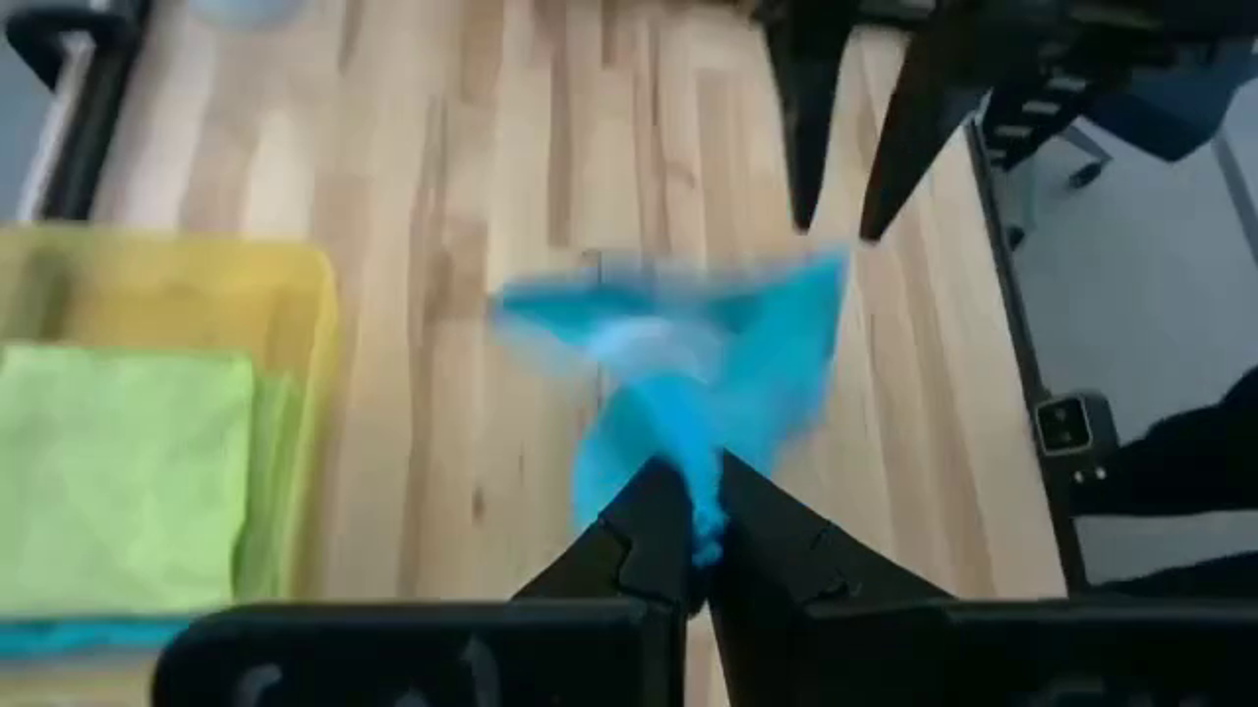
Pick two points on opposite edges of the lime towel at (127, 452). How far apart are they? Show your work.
Real size ≈ 14.1 cm
Opposite edges: (127, 352), (127, 613)
Size in the image = 613 - 352 = 261 px
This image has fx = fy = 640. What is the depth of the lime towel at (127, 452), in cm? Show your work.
Depth = focal length · real size / size in the image = 640 · 14.1 / 261 = 34.6 cm
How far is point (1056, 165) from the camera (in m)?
1.784
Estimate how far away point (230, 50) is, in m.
0.503
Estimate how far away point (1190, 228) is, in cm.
182.3
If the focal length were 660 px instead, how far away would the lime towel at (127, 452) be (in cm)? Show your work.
Depth = focal length · real size / size in the image = 660 · 14.1 / 261 = 35.7 cm
